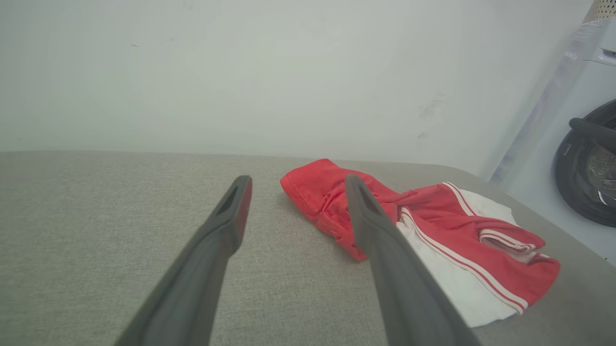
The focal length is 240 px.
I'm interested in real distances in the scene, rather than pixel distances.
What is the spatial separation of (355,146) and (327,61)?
0.284 metres

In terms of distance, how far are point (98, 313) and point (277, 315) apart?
14.0cm

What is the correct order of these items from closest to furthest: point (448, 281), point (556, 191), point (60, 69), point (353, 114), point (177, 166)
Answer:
point (448, 281) < point (177, 166) < point (60, 69) < point (353, 114) < point (556, 191)

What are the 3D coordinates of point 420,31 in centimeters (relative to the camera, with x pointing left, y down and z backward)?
(-32.1, -37.8, -64.9)

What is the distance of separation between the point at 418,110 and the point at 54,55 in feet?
3.127

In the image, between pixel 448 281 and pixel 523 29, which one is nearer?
pixel 448 281

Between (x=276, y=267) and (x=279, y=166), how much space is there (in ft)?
0.745

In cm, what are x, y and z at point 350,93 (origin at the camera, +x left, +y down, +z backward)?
(-12.6, -20.8, -67.9)

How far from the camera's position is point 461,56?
2.371ft

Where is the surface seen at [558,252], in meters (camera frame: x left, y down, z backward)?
(-0.416, 0.144, -0.362)

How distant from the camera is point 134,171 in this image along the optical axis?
349 millimetres

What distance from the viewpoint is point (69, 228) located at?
9.12 inches

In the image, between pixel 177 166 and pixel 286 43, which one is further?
pixel 286 43

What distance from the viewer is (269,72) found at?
0.590 meters

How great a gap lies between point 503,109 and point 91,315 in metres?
1.229

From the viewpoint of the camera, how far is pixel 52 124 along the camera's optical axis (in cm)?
50.7

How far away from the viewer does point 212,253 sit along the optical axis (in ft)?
0.222

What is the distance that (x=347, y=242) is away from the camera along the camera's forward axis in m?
0.252

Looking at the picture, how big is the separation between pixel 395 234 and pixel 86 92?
69.4 cm

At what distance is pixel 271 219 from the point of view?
0.302 metres

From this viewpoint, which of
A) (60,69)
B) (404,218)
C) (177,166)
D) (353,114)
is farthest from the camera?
(353,114)

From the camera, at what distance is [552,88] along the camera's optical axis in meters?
0.897

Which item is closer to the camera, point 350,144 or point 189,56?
point 189,56
